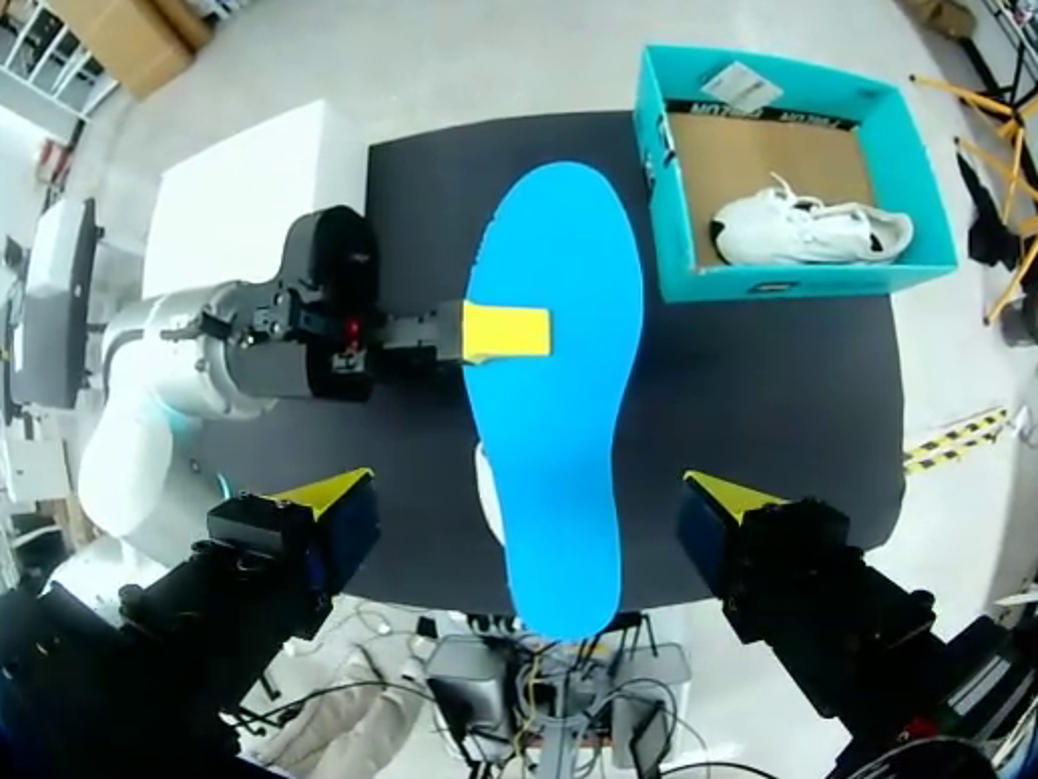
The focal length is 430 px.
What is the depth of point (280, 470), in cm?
56.1
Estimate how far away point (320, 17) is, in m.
1.691
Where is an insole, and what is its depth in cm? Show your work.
Position in the image: (557, 251)
Opposite edges: (469, 398), (620, 402)
Span in the image = √((620 − 469)² + (402 − 398)²) = 151 px
Real span ≈ 7.2 cm
Depth = focal length × real span ÷ span in the image = 430 × 7.2 ÷ 151 = 20.5 cm
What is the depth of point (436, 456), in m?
0.533
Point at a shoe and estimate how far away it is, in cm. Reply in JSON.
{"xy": [775, 225], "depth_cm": 44.2}
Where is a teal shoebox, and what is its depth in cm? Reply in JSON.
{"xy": [824, 127], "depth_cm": 51.1}
